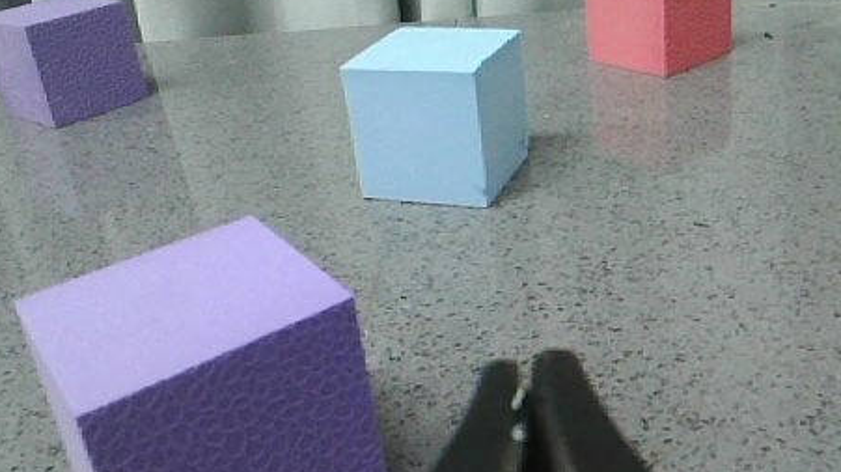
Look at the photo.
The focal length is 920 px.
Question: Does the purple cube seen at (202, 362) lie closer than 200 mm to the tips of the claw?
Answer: Yep.

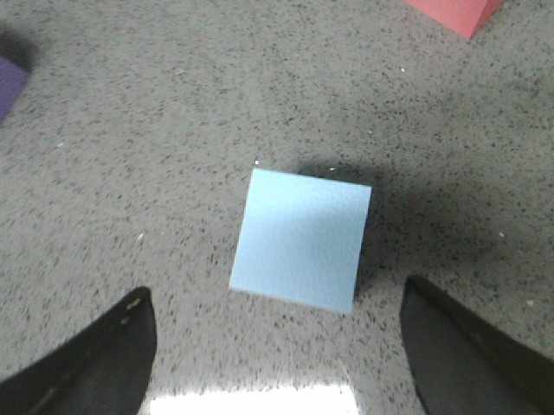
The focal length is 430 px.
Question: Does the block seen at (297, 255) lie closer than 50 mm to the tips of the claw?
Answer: Nope.

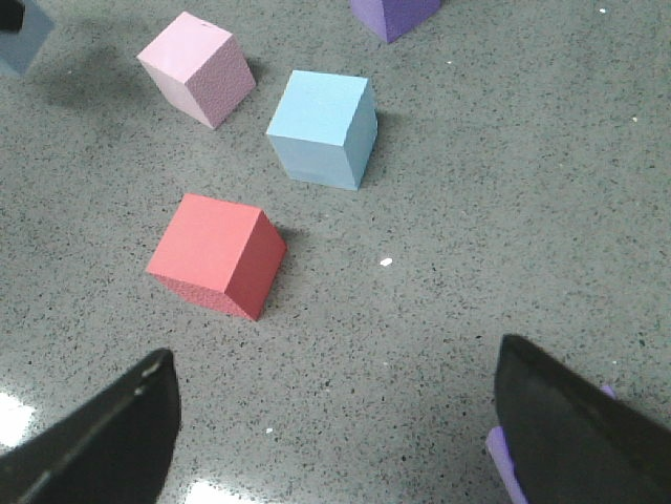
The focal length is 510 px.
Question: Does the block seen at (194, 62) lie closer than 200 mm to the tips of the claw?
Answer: Nope.

